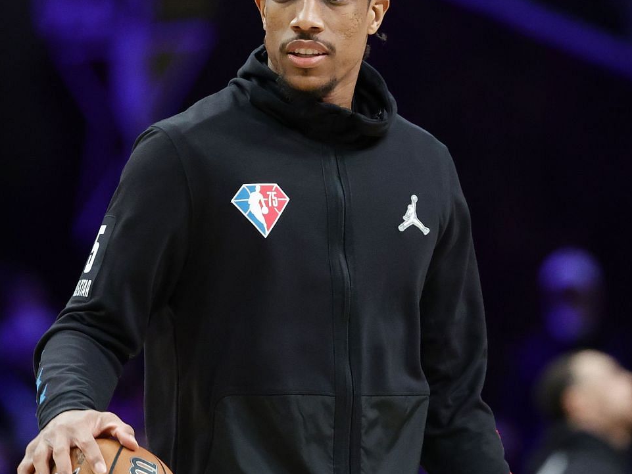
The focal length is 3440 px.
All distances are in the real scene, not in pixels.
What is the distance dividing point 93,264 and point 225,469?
0.38 meters

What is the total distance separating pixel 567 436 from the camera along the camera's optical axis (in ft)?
44.6

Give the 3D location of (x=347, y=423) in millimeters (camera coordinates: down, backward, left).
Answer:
(292, -5387, -49)

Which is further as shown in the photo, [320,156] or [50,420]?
[320,156]

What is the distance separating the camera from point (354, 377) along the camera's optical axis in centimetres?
542

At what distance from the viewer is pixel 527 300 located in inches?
833

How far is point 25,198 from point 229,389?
22256 mm

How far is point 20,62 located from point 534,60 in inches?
298

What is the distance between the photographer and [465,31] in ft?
70.1

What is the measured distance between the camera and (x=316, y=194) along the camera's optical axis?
551 cm

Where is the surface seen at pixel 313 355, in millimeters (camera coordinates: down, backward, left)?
(185, -5384, 4)

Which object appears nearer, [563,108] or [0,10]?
[563,108]

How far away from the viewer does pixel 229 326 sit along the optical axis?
5.37m

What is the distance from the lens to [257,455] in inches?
209

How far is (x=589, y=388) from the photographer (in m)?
13.8

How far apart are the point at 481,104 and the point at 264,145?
15.7 m

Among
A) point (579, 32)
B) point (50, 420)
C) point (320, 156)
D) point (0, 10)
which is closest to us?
point (50, 420)

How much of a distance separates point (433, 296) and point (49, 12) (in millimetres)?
21264

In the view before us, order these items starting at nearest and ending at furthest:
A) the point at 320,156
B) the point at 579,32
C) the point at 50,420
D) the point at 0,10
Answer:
the point at 50,420
the point at 320,156
the point at 579,32
the point at 0,10

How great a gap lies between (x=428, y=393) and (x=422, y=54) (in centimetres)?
1567

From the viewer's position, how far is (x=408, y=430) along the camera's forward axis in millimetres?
5609

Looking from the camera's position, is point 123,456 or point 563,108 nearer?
point 123,456

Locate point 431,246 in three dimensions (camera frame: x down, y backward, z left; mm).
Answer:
(15, -5743, -193)
